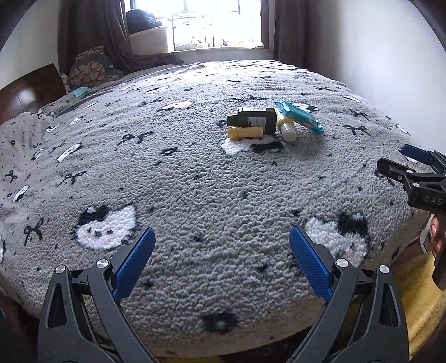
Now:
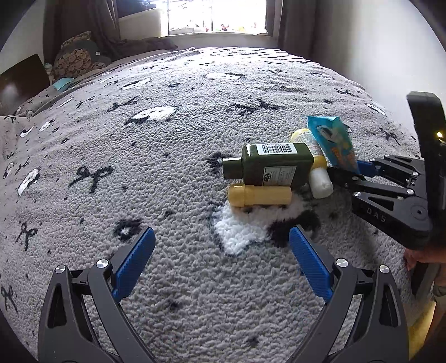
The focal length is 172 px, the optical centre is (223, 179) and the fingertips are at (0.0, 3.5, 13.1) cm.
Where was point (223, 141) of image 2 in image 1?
[224, 115]
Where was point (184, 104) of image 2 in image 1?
[198, 99]
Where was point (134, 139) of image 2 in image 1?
[166, 118]
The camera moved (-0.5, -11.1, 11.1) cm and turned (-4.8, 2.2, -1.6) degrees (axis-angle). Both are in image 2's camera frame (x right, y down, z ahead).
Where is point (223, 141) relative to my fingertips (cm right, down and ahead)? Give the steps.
In image 1: (224, 115)
Lens distortion: too large to triangulate
Depth ≈ 21.1 cm
Right of the camera ≈ -0.1 cm
Down from the camera ≈ -4.8 cm
From the fingertips = (right, down, depth) - fingertips = (-0.1, -4.8, 21.1) - (0.0, 3.5, 13.1) = (-0.1, -8.3, 8.0) cm
Would closing now pinch that exact spot? no
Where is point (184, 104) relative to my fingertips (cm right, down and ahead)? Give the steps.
In image 1: (198, 99)
Lens distortion: too large to triangulate
Depth ≈ 28.6 cm
Right of the camera ≈ -7.1 cm
Down from the camera ≈ -13.7 cm
From the fingertips = (right, down, depth) - fingertips = (-7.1, -13.7, 28.6) - (0.0, 3.5, 13.1) = (-7.1, -17.2, 15.5) cm
Would closing now pinch that exact spot? no
